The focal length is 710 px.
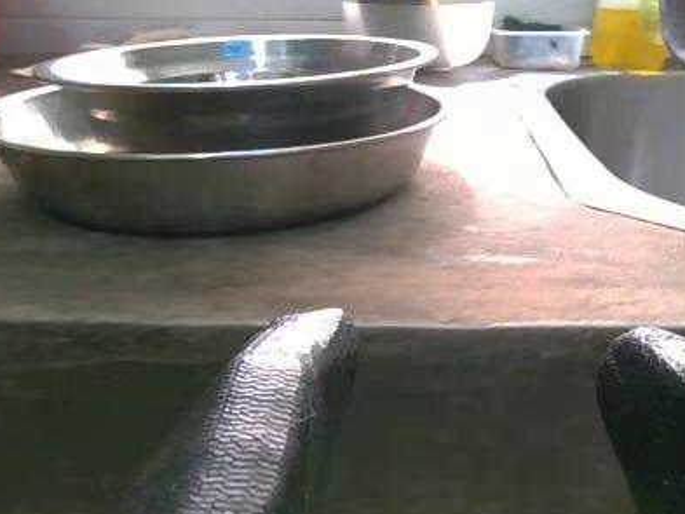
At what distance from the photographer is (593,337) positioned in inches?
7.25

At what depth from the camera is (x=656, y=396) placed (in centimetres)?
8.4

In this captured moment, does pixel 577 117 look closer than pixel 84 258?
No

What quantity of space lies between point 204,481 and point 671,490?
0.169ft

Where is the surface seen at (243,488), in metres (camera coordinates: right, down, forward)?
(-0.008, 0.020, 0.062)

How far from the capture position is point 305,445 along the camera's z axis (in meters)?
0.071

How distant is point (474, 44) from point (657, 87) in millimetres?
179

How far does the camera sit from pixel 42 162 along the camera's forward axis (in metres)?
0.246

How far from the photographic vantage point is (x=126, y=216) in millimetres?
257

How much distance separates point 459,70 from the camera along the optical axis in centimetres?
62.5

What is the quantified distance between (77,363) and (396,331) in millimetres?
89

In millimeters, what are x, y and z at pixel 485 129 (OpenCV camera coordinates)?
(84, -75, 407)

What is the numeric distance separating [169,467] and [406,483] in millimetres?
158

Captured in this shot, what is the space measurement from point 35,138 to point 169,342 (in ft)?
0.484

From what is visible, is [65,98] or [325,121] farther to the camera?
[65,98]

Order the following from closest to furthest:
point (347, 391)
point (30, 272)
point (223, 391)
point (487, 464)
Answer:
point (223, 391) → point (347, 391) → point (487, 464) → point (30, 272)

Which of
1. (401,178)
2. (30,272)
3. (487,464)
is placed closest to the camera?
(487,464)

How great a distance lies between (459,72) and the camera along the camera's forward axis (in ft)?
2.020

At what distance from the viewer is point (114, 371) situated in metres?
0.205

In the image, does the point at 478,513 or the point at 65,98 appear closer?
the point at 478,513

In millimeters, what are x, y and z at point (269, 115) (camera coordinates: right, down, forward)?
(-24, -49, 249)

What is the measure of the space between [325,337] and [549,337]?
0.113 metres

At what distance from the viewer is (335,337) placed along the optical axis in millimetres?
92
